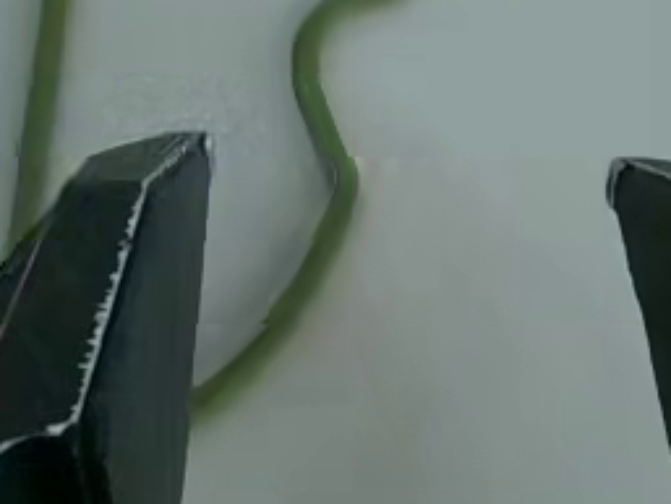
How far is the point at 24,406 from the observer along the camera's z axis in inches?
2.42

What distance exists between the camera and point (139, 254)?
0.072 m

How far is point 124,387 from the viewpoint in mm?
68

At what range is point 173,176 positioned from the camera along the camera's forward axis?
0.265 feet

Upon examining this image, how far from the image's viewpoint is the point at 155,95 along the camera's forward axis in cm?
16.3

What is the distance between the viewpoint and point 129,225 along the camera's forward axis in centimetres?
7.2
